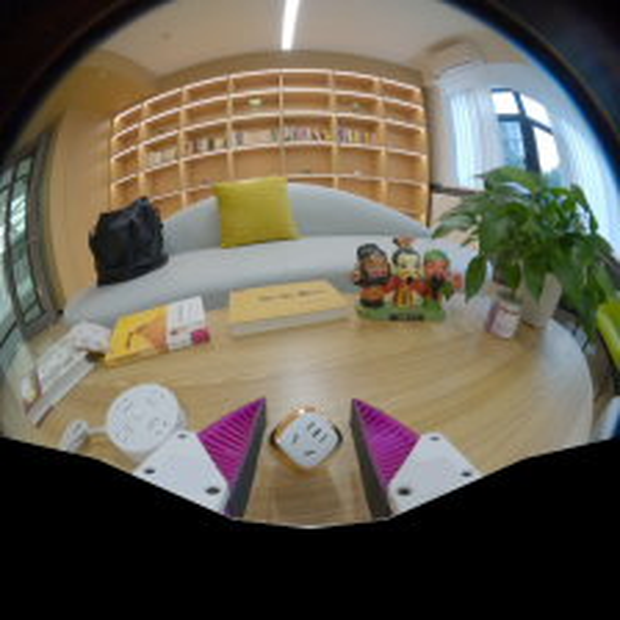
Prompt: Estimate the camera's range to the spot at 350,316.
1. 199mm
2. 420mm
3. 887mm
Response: 2

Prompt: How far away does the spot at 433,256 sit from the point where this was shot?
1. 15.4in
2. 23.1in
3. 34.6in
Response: 1

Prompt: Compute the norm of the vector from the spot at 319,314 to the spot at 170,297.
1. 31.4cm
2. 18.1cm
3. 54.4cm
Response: 3

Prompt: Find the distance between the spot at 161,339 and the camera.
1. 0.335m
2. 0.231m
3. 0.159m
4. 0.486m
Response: 1

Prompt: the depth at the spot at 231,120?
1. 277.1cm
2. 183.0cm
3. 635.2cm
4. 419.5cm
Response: 2

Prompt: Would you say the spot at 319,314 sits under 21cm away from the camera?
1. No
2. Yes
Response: 1

